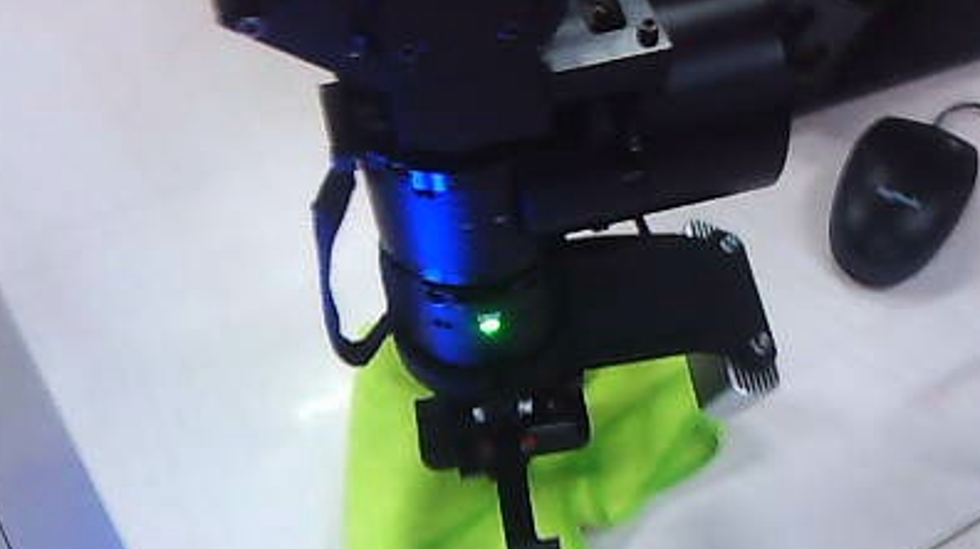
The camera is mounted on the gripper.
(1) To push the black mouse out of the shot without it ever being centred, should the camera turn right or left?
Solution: left
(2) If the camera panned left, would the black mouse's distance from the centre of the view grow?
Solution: yes
